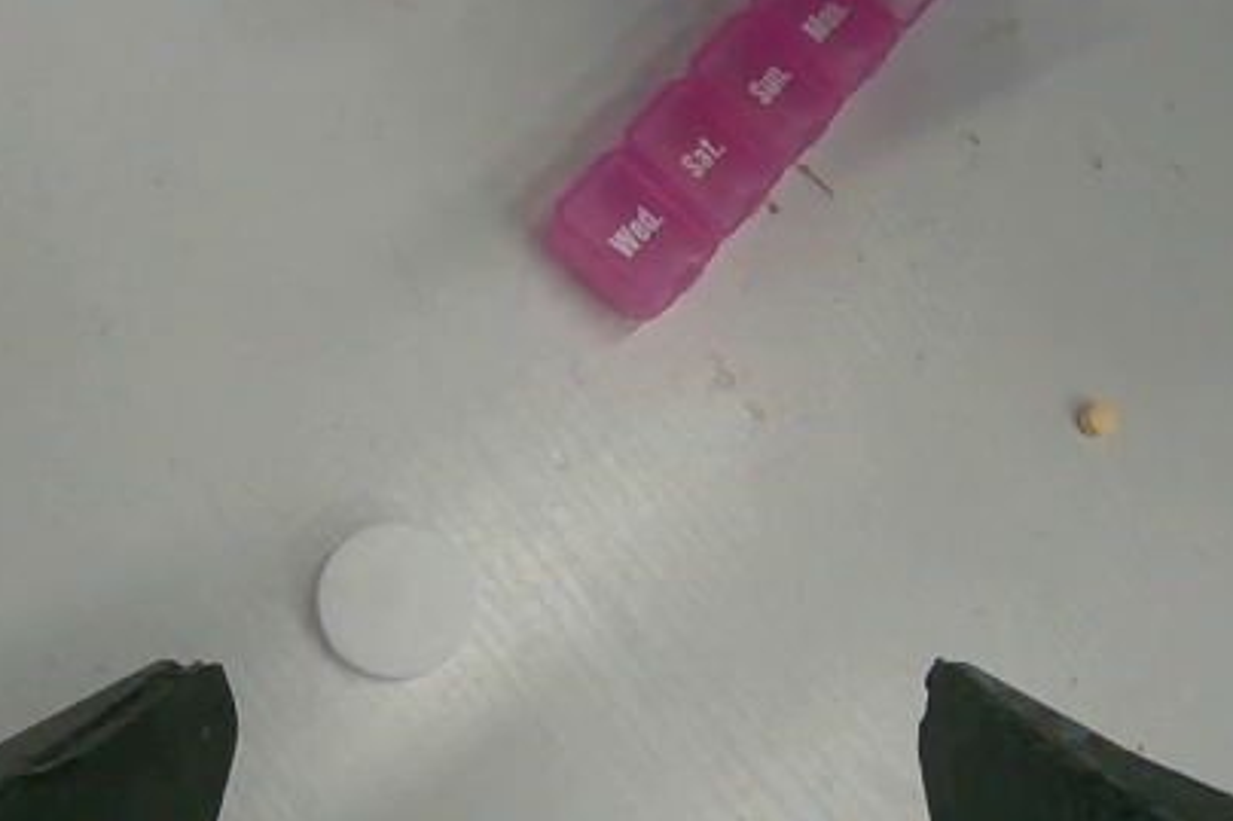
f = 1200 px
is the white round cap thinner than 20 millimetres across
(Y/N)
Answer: N
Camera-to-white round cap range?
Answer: 303 millimetres
